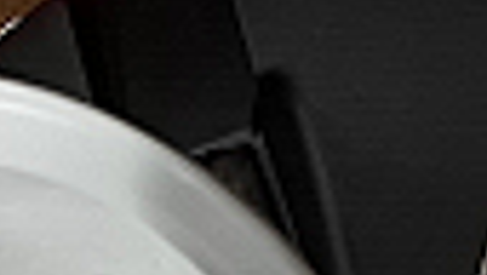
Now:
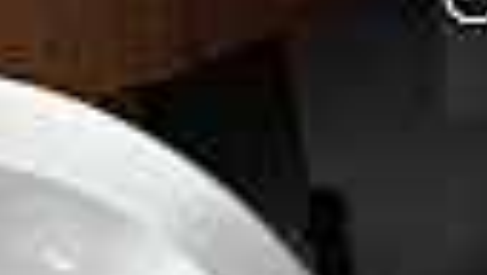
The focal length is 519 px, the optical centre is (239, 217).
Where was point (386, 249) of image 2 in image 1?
[338, 125]
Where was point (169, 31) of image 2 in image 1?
out of view
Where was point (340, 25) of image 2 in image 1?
out of view
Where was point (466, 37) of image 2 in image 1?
out of view
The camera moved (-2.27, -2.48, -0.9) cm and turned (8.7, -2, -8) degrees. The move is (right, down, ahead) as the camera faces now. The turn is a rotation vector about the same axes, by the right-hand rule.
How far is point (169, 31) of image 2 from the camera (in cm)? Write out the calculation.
Same point in image 1: out of view, so can't triangulate
Depth by eye ≈ 89.4 cm
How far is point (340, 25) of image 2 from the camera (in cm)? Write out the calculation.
Same point in image 1: out of view, so can't triangulate
Depth by eye ≈ 46.4 cm
